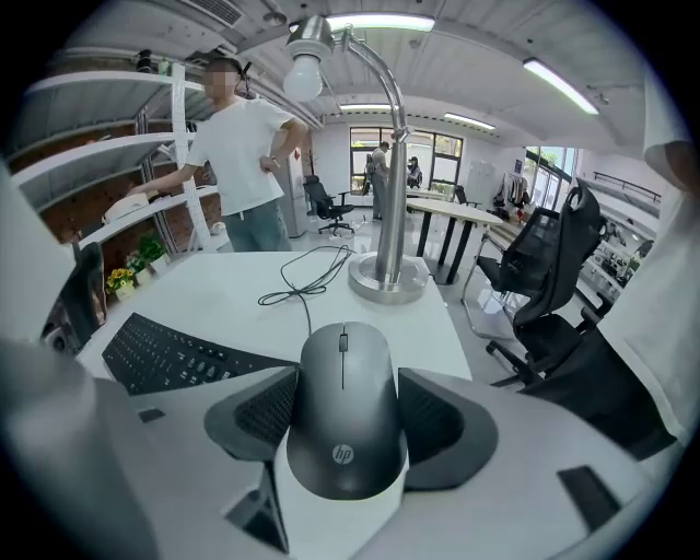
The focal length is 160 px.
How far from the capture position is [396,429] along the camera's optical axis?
0.232 feet

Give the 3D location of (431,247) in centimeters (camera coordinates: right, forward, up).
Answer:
(134.1, 243.5, 63.5)

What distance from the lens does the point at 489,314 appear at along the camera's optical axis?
122.1 centimetres

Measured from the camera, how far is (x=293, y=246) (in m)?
2.530

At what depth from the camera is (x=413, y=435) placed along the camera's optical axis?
0.212 feet

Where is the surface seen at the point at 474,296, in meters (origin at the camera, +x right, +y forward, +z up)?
(1.264, 1.416, -0.093)

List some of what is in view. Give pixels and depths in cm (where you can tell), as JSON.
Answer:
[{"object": "dark grey mouse", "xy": [345, 408], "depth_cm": 7.1}, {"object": "black keyboard", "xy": [165, 351]}]

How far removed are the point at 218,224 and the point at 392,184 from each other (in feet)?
5.471

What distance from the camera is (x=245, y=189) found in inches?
28.54

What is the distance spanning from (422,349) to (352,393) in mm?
157

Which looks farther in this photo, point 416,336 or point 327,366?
point 416,336

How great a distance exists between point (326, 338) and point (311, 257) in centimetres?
32.6

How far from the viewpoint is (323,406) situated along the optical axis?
0.073m

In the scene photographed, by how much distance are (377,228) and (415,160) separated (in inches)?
105.96

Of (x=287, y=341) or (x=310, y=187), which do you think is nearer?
(x=287, y=341)

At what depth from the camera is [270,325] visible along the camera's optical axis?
0.764ft

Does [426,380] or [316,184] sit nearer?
[426,380]

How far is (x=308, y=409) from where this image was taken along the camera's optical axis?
7.5cm
